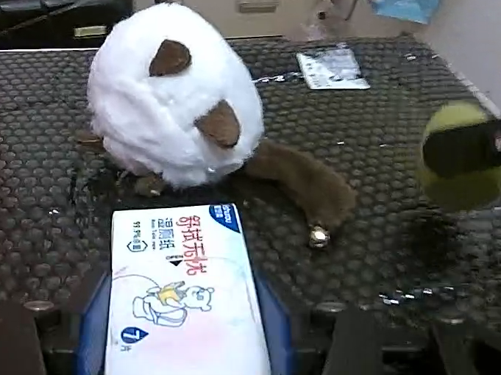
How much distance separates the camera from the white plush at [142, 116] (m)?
0.223m
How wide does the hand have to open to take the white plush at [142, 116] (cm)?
6.8cm
